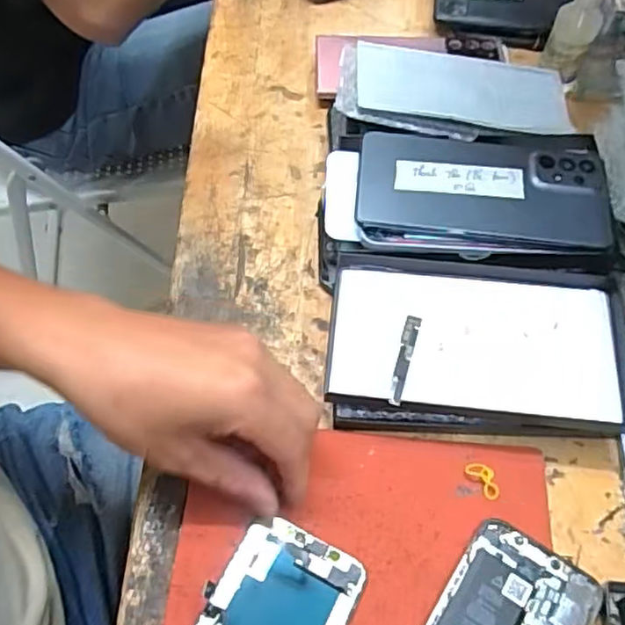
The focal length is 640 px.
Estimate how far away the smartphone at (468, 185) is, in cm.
40.9
